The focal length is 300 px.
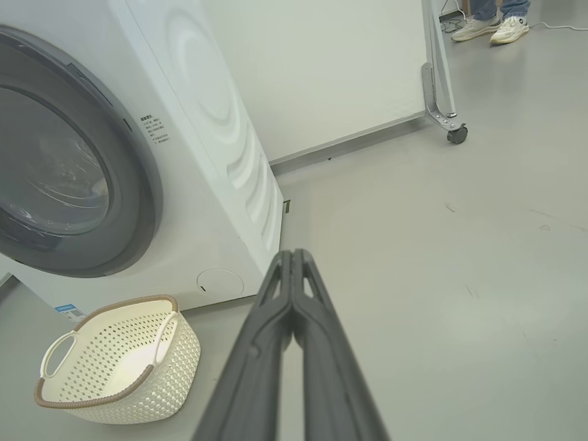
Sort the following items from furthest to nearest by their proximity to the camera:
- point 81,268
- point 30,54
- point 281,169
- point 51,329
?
point 281,169
point 51,329
point 81,268
point 30,54

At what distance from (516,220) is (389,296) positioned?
0.328 metres

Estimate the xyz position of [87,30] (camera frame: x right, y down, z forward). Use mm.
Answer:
(-290, -266, 413)

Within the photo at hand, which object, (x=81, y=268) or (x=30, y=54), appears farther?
(x=81, y=268)

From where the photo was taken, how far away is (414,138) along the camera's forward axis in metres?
1.061

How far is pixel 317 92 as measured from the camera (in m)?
1.108

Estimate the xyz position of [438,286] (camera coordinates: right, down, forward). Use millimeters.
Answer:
(281, 128, 590)

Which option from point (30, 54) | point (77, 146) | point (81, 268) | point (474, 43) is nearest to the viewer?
point (30, 54)

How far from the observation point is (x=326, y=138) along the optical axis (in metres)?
1.208

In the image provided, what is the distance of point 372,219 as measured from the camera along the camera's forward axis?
80.8cm

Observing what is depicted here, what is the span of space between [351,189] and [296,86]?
0.441m

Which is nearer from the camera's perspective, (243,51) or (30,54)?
(30,54)

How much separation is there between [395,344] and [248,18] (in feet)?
3.296

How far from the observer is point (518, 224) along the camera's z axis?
0.635 m

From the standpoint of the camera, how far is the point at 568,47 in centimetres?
123.8

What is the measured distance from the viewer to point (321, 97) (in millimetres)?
1120

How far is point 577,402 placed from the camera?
381mm

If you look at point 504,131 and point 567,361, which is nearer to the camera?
point 567,361

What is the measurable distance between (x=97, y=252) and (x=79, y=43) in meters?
0.359

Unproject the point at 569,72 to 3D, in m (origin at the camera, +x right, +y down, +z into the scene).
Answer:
(1.012, -0.544, 1.066)

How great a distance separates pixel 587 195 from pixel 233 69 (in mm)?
1026

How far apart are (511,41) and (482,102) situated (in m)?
0.785

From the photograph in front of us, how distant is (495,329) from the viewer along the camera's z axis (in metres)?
0.491
